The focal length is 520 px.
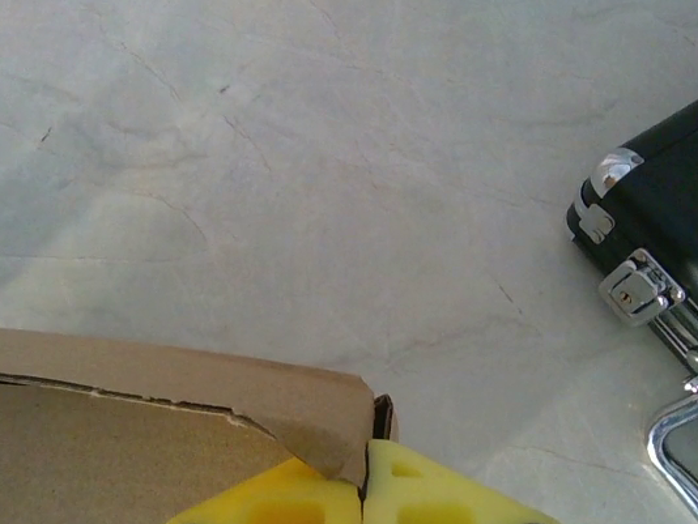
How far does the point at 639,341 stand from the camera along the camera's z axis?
0.242 meters

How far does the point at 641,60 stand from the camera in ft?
1.014

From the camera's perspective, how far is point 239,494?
2.81 inches

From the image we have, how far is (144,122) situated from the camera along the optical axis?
0.319 metres

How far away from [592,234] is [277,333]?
0.157 meters

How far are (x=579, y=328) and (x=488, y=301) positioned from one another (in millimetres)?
45

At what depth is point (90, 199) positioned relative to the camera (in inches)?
11.78

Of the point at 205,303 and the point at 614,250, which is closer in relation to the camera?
the point at 614,250

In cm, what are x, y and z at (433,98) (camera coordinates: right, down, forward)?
(5.0, -9.8, 30.9)

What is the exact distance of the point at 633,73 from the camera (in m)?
0.306

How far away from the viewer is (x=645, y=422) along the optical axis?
22.7 cm

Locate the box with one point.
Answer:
[97,420]

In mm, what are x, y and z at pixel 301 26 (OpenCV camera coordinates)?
(-31, -154, 341)

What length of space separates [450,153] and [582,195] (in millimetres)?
84

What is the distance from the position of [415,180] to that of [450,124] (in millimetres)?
44

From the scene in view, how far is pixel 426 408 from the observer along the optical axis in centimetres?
23.7

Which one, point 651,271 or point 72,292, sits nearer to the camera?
point 651,271

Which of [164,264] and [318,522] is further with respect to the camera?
[164,264]
